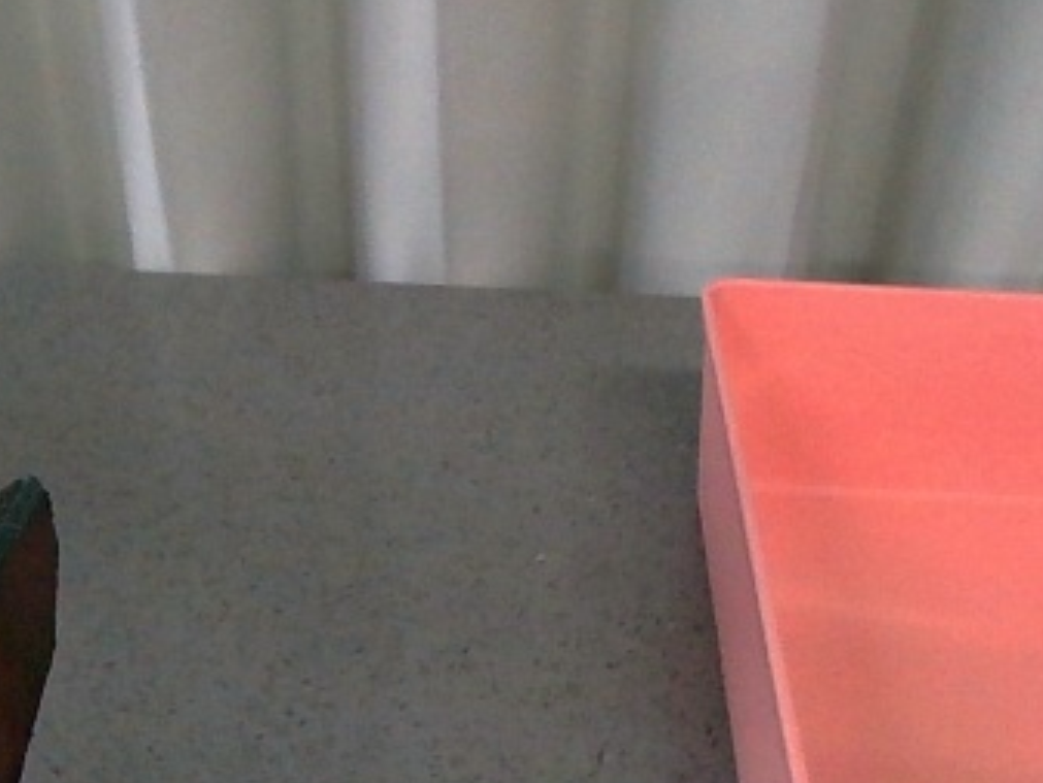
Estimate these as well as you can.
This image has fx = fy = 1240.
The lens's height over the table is 0.367 meters.
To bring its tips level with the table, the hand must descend 0.298 meters.
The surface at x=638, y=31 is 0.142 meters above the table.
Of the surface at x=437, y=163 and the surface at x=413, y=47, the surface at x=413, y=47 is higher.
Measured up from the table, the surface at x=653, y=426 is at 0.000 meters.
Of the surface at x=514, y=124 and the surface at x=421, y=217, the surface at x=421, y=217 is lower.
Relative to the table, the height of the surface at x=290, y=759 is 0.000 meters.
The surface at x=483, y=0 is 0.169 meters above the table.
